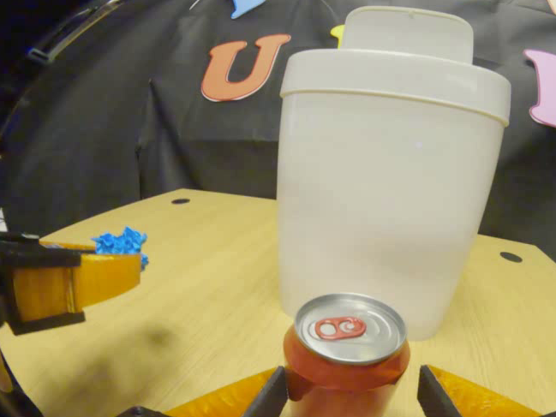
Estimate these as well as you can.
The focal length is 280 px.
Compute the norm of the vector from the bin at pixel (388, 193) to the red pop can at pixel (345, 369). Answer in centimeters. 15.1 cm
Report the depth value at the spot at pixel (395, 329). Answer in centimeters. 10.6 cm
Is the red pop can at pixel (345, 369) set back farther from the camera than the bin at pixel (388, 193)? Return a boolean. False
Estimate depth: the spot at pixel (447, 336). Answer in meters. 0.221 m
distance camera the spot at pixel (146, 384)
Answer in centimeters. 16.7 cm
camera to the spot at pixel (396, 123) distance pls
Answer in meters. 0.184 m
